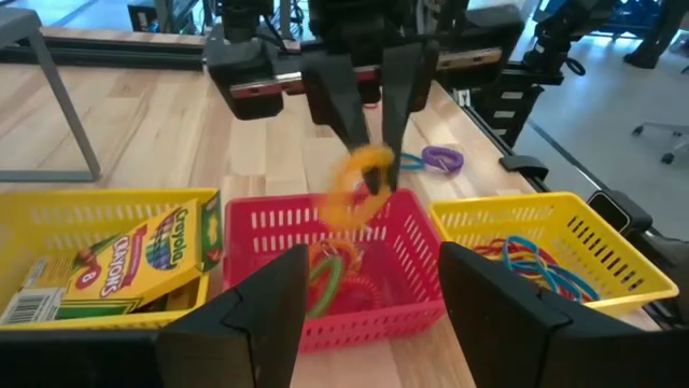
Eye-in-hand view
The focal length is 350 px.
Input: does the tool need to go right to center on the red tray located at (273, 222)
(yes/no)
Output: No.
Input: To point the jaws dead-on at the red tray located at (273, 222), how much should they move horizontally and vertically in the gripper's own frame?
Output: Move 2.7 inches left and 2.3 inches down.
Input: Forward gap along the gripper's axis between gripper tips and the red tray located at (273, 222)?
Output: About 6.2 inches, forward only.
